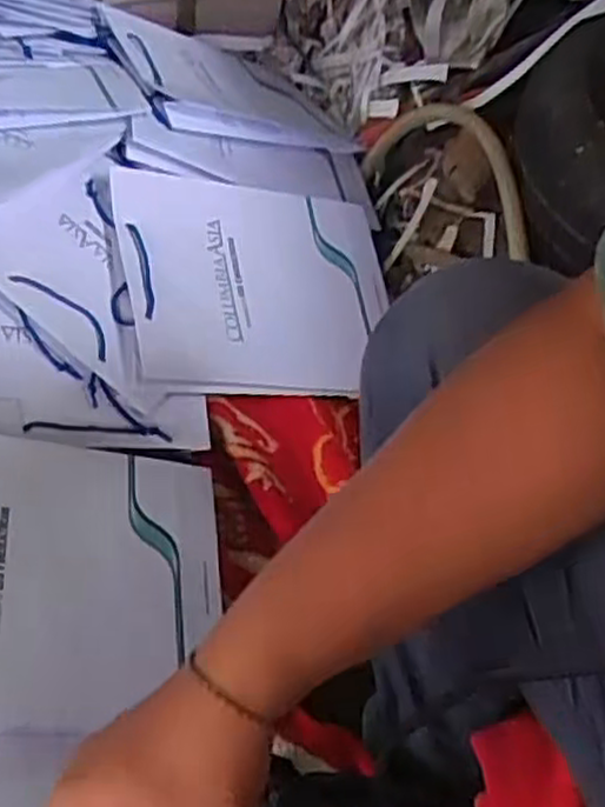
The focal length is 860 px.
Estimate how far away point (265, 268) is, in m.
0.977
